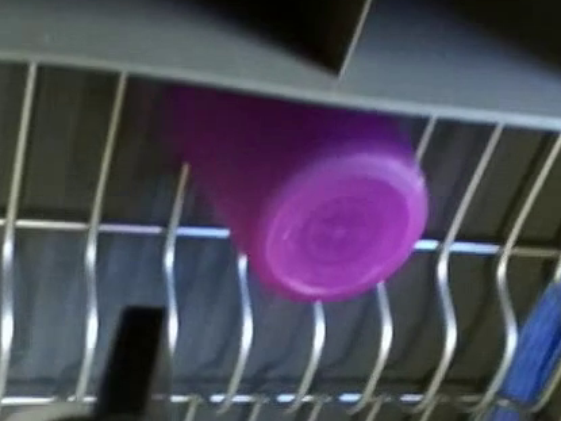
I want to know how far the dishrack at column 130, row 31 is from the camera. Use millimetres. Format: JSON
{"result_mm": 228}
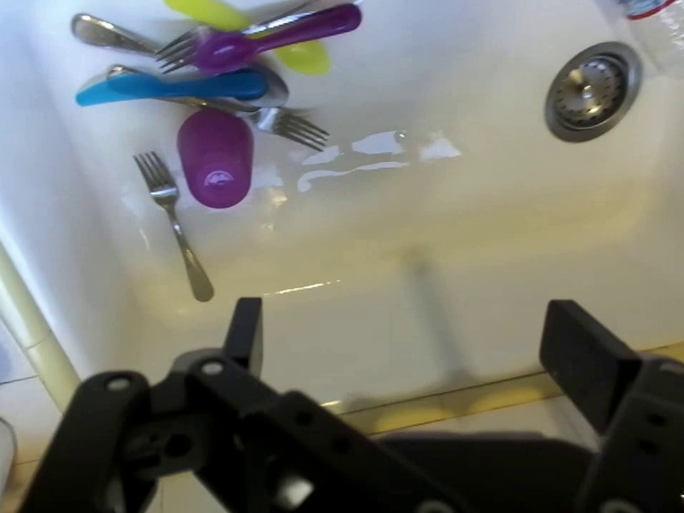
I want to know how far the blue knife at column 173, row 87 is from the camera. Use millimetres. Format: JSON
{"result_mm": 469}
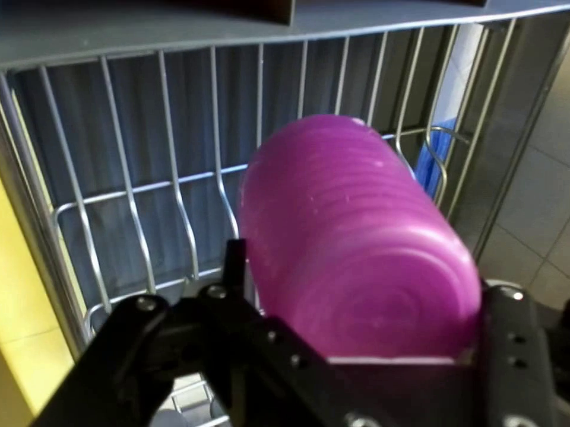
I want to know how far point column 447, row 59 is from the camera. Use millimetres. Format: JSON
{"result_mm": 339}
